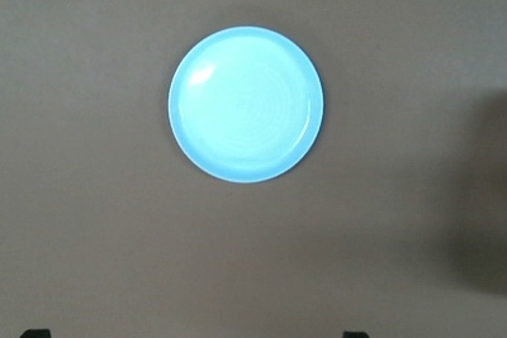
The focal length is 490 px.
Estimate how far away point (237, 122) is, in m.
0.60
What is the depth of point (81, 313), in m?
0.66
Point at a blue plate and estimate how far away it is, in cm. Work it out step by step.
Position in the image: (247, 104)
Endpoints: (167, 105), (323, 105)
Apparent span = 323 - 167 = 156 px
Real span ~ 18.8 cm
Depth = focal length * real span / apparent span = 490 * 18.8 / 156 = 59.1 cm
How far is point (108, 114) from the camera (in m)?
0.62
